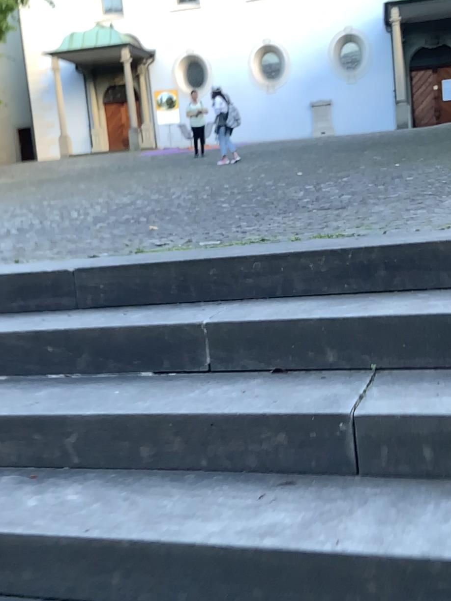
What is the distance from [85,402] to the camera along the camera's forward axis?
204cm

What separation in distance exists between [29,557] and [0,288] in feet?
4.37

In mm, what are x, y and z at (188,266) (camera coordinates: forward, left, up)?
(2574, 121, 112)

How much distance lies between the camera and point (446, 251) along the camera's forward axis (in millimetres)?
2286

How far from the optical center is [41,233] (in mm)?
4460

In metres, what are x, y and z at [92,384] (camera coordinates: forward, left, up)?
(2.22, 0.37, -0.23)

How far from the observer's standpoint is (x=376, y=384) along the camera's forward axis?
6.37ft

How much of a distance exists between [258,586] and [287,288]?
3.44 feet

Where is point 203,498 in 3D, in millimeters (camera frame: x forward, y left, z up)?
(1762, 48, -432)

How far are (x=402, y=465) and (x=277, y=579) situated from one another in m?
0.39

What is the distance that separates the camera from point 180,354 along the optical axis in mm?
2251

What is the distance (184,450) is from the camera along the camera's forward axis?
1.90m

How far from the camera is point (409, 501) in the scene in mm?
1633

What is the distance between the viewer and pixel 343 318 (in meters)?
2.09

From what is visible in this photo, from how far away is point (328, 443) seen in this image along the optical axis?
69.5 inches
